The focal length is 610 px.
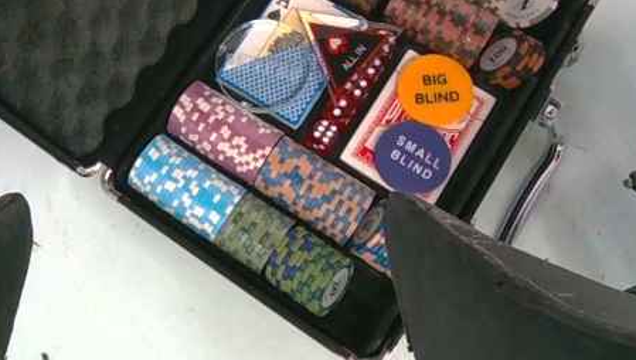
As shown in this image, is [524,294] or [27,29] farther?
[27,29]

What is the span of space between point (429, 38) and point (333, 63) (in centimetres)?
6.5

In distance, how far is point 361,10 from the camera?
0.421 meters

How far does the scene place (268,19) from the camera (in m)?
0.409

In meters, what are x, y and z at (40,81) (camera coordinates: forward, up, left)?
(0.302, 0.052, 0.147)

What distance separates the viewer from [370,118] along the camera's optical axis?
1.336 ft

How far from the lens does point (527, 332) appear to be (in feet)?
0.297

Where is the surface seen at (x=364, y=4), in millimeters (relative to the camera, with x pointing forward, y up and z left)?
(414, 118, -30)

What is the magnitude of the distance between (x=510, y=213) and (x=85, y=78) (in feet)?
0.937

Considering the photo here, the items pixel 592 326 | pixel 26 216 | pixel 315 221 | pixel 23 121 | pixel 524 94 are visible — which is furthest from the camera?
pixel 524 94

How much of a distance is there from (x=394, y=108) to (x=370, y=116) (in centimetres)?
1.7

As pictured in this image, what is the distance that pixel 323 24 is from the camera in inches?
16.17

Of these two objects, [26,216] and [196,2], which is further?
[196,2]

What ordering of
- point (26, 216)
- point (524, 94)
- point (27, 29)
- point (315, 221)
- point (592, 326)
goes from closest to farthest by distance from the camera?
1. point (592, 326)
2. point (26, 216)
3. point (27, 29)
4. point (315, 221)
5. point (524, 94)

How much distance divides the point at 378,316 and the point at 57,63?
23.6cm

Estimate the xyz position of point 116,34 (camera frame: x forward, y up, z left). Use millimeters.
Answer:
(339, 85, 117)

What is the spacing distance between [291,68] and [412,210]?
28.0 centimetres

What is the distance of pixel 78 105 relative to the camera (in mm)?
342

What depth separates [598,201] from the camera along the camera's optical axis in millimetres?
437

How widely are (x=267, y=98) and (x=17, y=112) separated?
16.1cm

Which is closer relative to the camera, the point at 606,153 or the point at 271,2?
the point at 271,2

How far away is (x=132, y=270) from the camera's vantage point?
39.9 cm

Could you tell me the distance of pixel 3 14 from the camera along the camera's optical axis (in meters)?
0.257
